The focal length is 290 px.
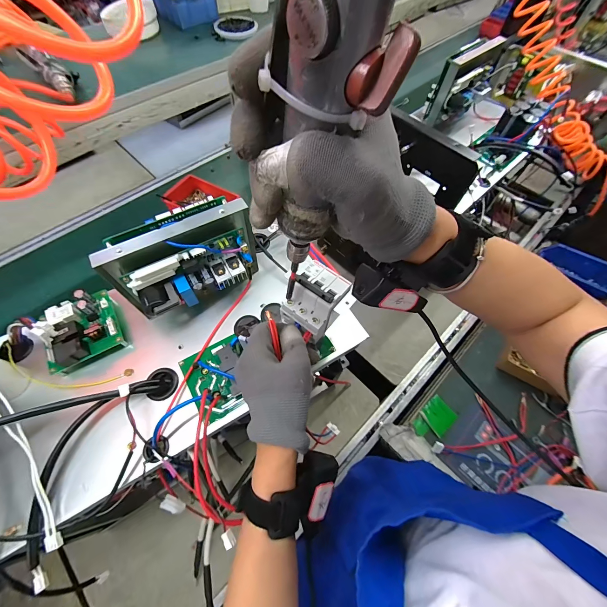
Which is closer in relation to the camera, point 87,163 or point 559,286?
point 559,286

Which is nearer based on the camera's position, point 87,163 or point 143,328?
point 143,328

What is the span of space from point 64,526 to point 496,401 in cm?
74.5

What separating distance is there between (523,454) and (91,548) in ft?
2.630

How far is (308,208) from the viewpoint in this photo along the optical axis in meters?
0.172

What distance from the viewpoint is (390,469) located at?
18.98 inches

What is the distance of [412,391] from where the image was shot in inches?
25.50

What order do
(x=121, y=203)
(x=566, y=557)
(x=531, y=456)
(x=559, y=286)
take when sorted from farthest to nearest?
(x=121, y=203), (x=531, y=456), (x=559, y=286), (x=566, y=557)

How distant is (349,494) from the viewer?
0.431 metres

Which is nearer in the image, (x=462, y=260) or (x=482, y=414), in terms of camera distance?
(x=462, y=260)

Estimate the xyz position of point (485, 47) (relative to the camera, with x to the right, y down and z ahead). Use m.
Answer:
(0.371, -0.522, 0.585)

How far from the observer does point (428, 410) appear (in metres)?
0.598

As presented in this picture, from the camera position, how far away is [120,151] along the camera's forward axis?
102.9 centimetres

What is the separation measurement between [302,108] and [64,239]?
1.028 m

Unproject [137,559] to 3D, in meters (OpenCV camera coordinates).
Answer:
(-0.281, 0.432, 0.485)

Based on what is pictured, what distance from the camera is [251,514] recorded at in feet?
0.816

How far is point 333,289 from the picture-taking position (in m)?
0.311

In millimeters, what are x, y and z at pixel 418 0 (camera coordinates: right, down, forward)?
(316, -832, 789)

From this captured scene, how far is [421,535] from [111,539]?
1.696 feet

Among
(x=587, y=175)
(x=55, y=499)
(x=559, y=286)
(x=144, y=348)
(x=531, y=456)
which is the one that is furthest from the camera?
(x=587, y=175)

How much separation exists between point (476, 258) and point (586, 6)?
235.2 cm

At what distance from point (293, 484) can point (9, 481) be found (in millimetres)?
345

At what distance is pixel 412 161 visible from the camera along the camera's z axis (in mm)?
462
